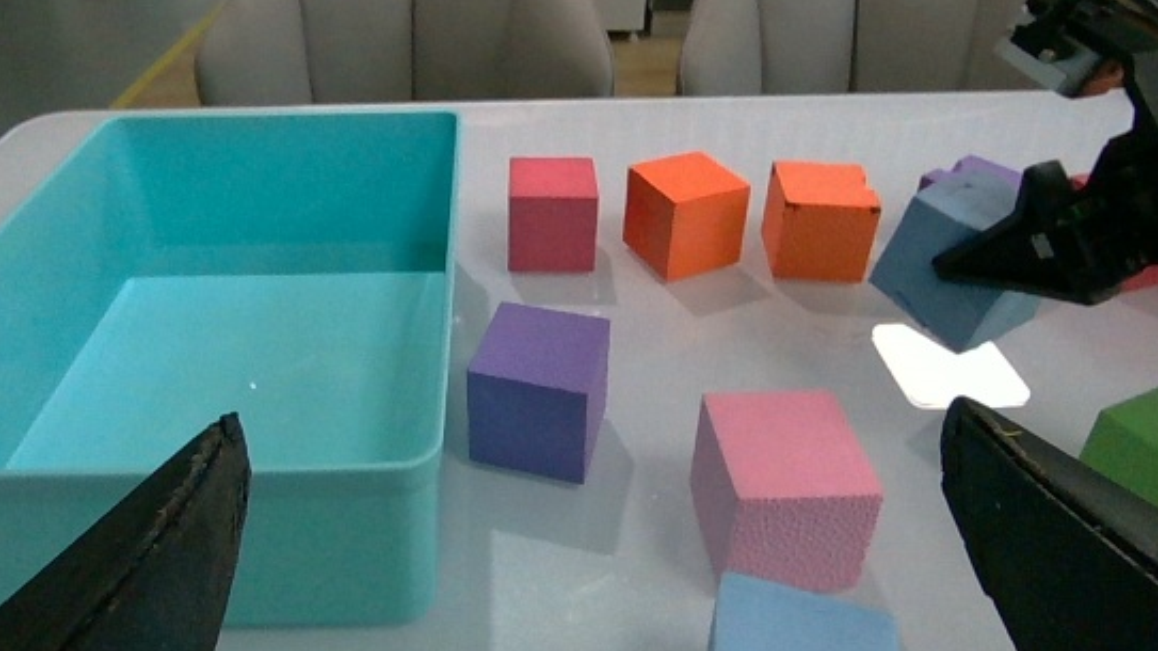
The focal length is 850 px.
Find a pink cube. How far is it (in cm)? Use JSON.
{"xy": [553, 193], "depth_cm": 55.6}
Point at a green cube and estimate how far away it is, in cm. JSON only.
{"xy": [1131, 440], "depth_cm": 36.1}
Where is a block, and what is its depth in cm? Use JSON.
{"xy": [785, 491], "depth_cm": 33.4}
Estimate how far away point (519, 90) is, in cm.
99.4
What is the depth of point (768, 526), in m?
0.340
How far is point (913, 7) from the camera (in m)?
1.025
